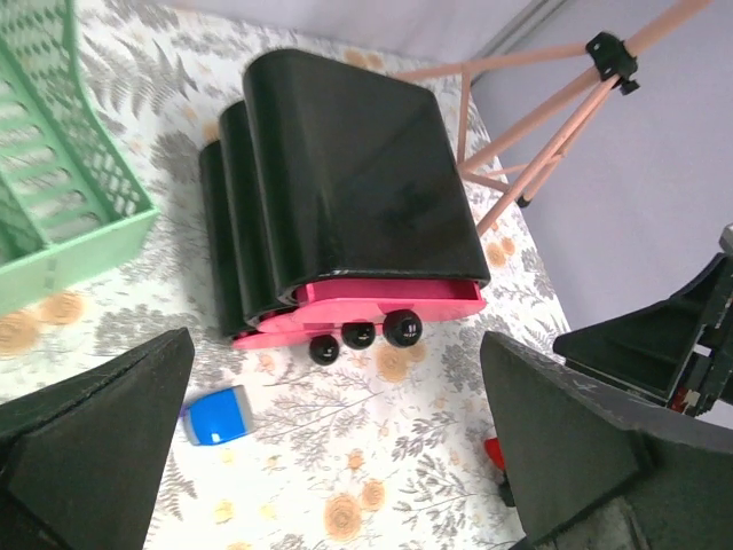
the spot at 375,477 distance to camera (inches): 19.4
the spot at 701,148 distance to camera (inches): 25.7
the spot at 244,194 distance to camera (inches): 15.4
